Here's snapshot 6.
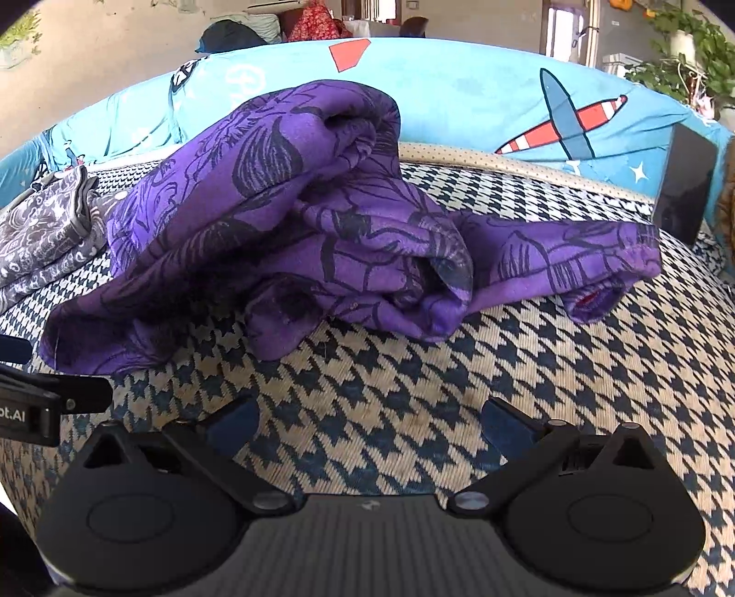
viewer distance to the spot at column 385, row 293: 6.7 in
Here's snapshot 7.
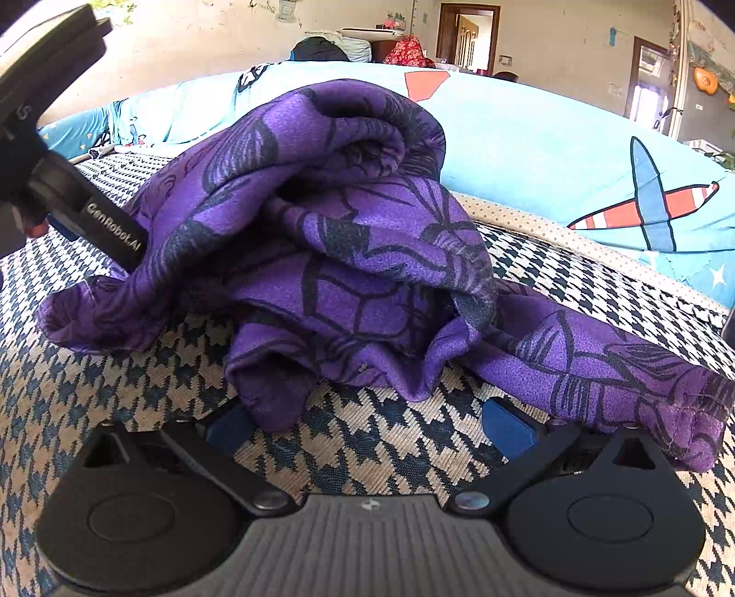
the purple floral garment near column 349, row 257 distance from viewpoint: 4.1 in
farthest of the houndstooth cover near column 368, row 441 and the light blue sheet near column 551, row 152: the light blue sheet
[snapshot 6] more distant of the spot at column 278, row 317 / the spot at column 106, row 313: the spot at column 278, row 317
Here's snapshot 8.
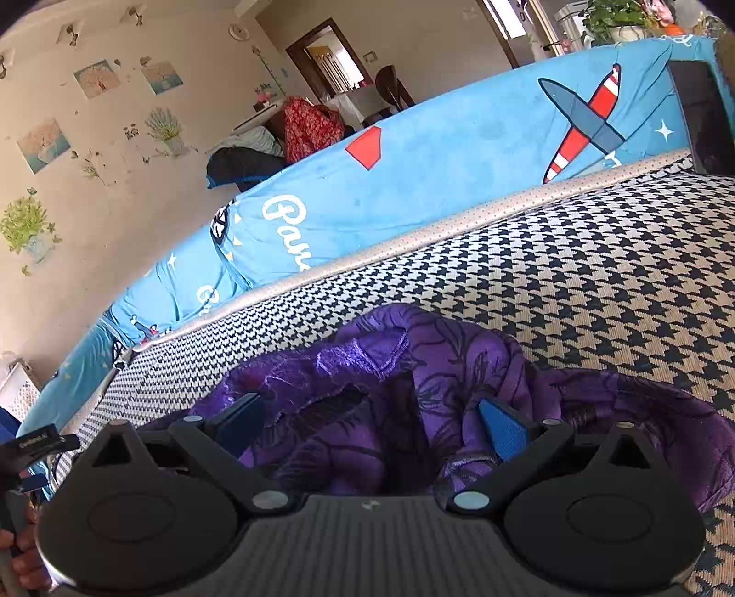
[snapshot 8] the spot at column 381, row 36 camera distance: 123.7 in
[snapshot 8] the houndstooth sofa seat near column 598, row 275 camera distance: 9.5 in
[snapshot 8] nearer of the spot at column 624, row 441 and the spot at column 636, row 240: the spot at column 624, row 441
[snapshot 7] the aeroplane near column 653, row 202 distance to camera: 10.2 in
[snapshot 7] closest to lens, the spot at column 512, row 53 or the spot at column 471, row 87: the spot at column 471, row 87
